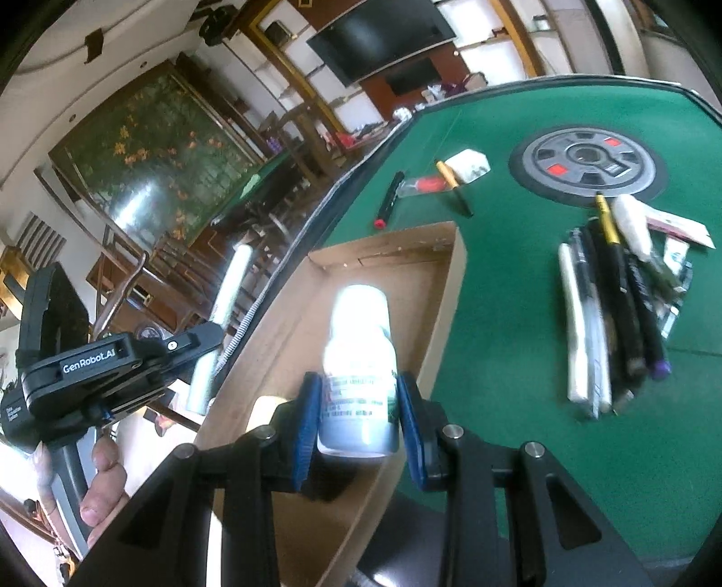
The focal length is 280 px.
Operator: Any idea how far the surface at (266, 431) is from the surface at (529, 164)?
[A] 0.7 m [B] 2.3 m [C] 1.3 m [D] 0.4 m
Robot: [D]
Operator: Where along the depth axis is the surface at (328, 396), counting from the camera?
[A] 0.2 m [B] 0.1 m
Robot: [B]
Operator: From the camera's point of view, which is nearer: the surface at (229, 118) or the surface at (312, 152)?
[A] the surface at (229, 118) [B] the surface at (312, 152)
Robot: [B]
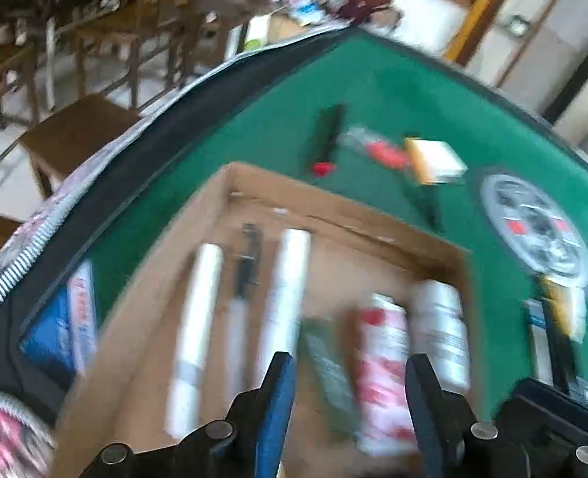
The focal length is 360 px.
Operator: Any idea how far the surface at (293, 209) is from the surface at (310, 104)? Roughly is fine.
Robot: 0.2 m
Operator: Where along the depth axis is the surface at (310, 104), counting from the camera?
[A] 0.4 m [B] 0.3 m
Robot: [A]
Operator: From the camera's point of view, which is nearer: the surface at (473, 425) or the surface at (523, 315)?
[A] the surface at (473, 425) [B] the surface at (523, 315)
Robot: [A]
